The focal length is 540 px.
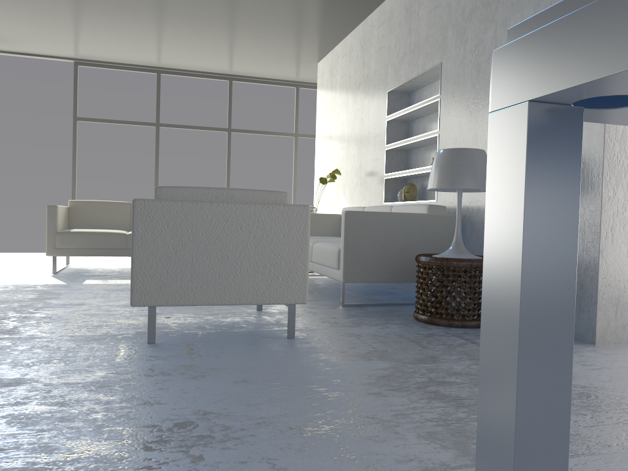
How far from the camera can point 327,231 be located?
202 inches

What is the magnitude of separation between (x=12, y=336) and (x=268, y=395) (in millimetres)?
1322

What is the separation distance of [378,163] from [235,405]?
144 inches

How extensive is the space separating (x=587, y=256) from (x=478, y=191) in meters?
0.73

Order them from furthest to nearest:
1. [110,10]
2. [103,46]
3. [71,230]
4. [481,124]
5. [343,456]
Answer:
[103,46]
[110,10]
[71,230]
[481,124]
[343,456]

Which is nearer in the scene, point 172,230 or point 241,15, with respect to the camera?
point 172,230

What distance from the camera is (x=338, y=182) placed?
19.6 feet

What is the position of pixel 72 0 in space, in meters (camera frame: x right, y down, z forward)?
(-2.24, -2.18, 5.04)

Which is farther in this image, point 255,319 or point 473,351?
point 255,319

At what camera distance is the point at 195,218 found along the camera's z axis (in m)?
2.25

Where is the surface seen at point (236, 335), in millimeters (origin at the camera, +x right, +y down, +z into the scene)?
(-348, 449, 2437)

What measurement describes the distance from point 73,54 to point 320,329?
5780 mm

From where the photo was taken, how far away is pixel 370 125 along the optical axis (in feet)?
16.8

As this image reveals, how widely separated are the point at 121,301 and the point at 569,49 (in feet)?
10.0

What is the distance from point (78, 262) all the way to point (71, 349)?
4.01 meters

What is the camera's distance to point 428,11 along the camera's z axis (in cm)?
406

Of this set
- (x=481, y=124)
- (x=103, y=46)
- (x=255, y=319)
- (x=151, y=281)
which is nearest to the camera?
(x=151, y=281)

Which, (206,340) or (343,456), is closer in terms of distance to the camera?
(343,456)

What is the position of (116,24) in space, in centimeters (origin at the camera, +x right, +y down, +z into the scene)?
(-206, -219, 566)

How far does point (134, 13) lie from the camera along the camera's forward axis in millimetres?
5340

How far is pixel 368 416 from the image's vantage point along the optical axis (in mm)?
1473

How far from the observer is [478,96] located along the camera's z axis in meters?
3.40

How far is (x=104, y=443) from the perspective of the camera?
4.10 ft
